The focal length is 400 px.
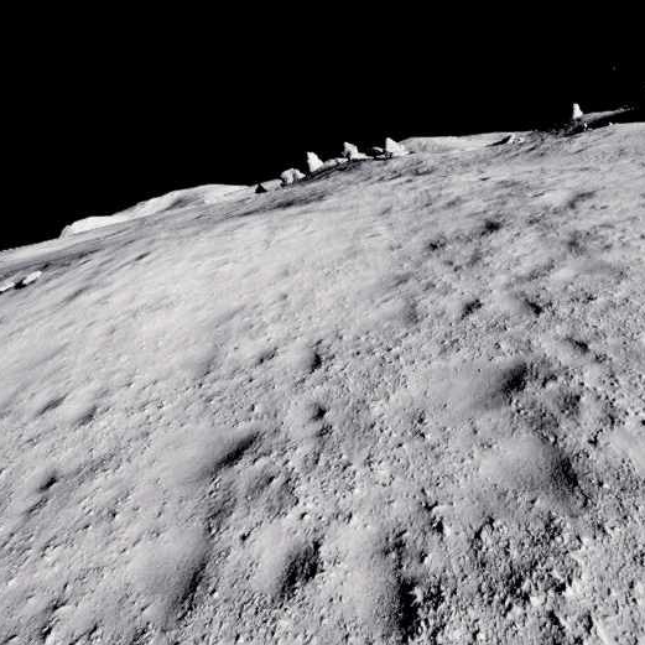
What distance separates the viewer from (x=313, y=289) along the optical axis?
970 cm

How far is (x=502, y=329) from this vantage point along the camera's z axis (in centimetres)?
711

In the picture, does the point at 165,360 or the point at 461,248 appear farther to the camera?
the point at 461,248

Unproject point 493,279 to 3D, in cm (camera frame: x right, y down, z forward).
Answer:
(364, -90, 894)

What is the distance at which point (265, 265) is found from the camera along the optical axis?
11.4 m

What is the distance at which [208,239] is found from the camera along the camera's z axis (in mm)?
13551

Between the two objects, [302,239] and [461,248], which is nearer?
[461,248]

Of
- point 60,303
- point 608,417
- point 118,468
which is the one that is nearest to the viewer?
point 608,417

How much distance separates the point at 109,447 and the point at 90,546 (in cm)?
176

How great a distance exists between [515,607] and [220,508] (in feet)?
10.4

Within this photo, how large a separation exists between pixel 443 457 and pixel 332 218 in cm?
1133

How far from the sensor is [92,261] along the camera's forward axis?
13.1 meters

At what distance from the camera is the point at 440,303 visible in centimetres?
826

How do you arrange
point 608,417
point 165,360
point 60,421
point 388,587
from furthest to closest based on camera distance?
point 165,360
point 60,421
point 608,417
point 388,587

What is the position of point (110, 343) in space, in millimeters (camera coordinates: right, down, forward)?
(-4759, 481, 8523)

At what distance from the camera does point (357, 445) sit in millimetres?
5225

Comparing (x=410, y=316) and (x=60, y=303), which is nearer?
(x=410, y=316)

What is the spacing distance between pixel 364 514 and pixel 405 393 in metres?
2.14

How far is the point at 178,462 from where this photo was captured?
17.7ft

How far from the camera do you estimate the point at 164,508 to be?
15.5 feet

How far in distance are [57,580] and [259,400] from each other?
11.2 feet

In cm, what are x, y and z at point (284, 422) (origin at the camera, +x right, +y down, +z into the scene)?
(-59, 151, 581)

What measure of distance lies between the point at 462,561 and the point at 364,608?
3.37 ft
